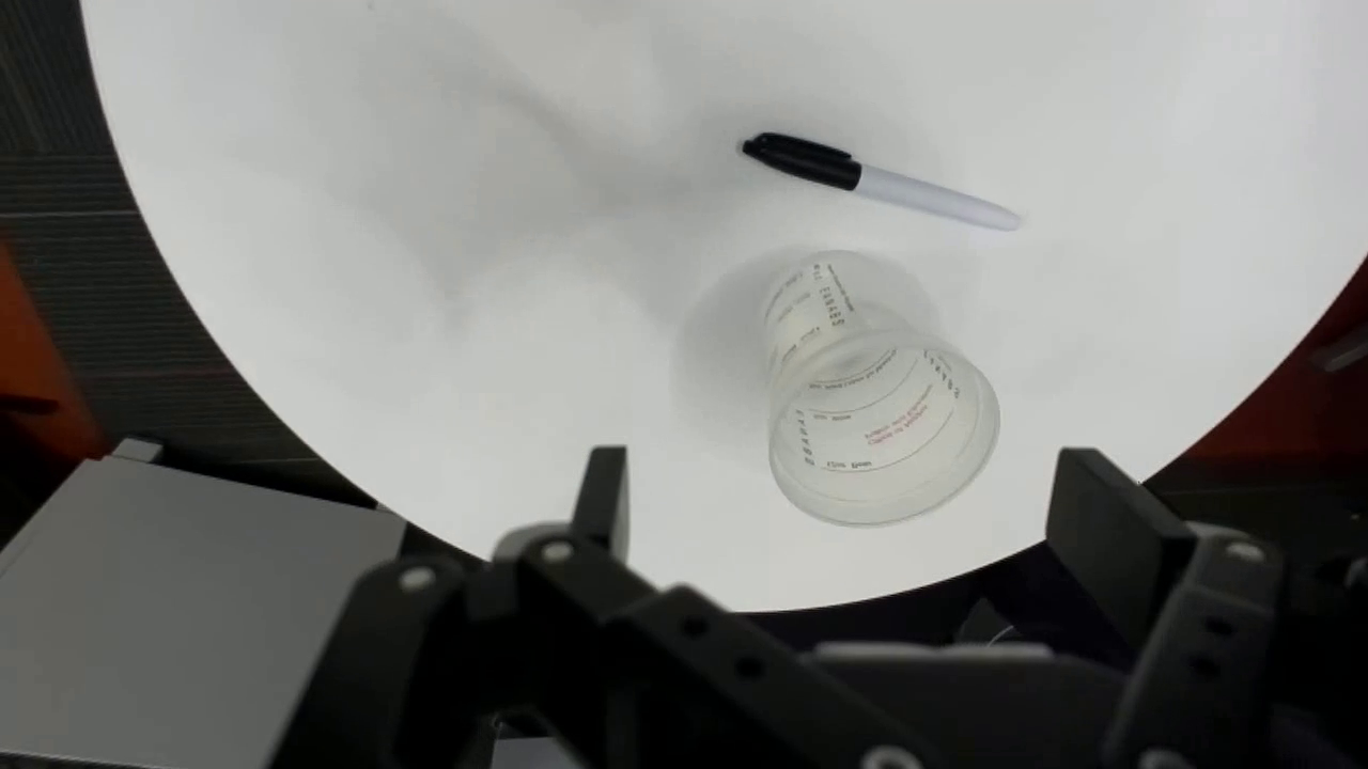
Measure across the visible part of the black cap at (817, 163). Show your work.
True span ≈ 5.5 cm
Endpoints: (745, 141), (860, 176)
Span in pixels = √((860 − 745)² + (176 − 141)²) = 120 px
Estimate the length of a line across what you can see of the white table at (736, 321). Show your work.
True span ≈ 58.0 cm
Endpoints: (202, 321), (1314, 321)
Span in pixels = 1314 − 202 = 1112 px
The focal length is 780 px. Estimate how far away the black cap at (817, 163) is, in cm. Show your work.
Distance = focal length × true span ÷ span in pixels = 780 × 5.5 ÷ 120 = 35.8 cm
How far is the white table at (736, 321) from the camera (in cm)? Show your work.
Distance = focal length × true span ÷ span in pixels = 780 × 58.0 ÷ 1112 = 40.7 cm
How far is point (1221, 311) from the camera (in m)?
0.425
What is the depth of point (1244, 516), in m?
1.521
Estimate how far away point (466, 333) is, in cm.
39.5
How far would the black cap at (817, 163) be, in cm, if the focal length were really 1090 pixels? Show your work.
Distance = focal length × true span ÷ span in pixels = 1090 × 5.5 ÷ 120 = 50.0 cm
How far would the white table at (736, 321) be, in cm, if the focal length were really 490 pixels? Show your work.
Distance = focal length × true span ÷ span in pixels = 490 × 58.0 ÷ 1112 = 25.6 cm
